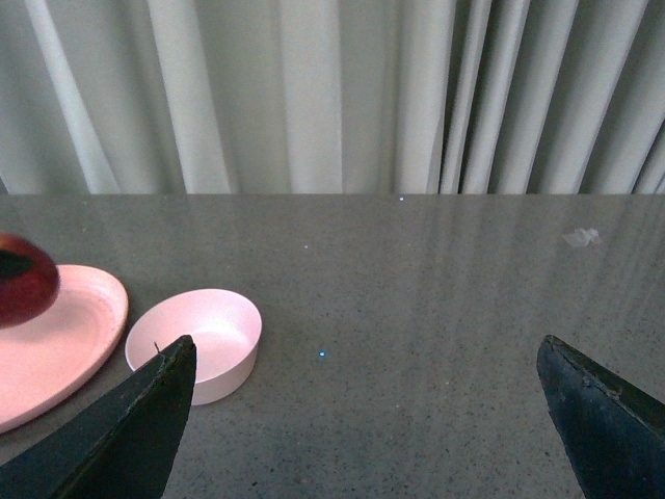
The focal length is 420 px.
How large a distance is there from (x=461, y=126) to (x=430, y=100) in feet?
0.220

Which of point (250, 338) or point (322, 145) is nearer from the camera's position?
point (250, 338)

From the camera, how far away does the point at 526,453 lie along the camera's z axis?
12.71 inches

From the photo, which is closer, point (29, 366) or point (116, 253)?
point (29, 366)

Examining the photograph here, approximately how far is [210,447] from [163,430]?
27.7 cm

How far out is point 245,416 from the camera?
351 mm

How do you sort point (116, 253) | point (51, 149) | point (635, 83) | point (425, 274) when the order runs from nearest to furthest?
point (425, 274) < point (116, 253) < point (635, 83) < point (51, 149)

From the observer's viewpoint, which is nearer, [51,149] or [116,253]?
[116,253]

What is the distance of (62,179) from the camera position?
75.5cm

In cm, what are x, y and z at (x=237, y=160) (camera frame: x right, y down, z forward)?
(-16.6, -16.3, 71.7)

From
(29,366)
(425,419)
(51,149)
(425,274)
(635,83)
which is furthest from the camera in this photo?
(51,149)

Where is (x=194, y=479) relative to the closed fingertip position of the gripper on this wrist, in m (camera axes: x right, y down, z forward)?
(-0.111, 0.145, 0.205)

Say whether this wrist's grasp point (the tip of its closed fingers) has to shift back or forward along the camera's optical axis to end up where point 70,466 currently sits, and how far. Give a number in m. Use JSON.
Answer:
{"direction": "back", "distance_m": 0.039}

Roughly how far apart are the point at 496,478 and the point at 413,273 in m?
0.262

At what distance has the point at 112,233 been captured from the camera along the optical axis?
2.022 feet

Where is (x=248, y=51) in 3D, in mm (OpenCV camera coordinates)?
(-127, -306, 620)

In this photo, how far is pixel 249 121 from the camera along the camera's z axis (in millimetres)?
680

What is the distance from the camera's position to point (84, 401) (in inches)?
14.33

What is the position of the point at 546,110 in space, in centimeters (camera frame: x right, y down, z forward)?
(31.7, -21.4, 61.2)

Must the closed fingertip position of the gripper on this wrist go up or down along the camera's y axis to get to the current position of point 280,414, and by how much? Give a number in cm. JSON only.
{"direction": "down", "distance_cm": 11.4}

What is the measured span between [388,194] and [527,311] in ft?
1.121

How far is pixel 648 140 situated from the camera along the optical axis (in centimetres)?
63.7

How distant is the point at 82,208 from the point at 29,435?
452 millimetres

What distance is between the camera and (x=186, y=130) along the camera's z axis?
665 mm

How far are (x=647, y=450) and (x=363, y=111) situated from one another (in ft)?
2.061

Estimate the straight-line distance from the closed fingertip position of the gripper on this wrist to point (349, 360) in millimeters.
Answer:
314

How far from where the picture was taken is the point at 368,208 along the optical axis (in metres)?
0.690
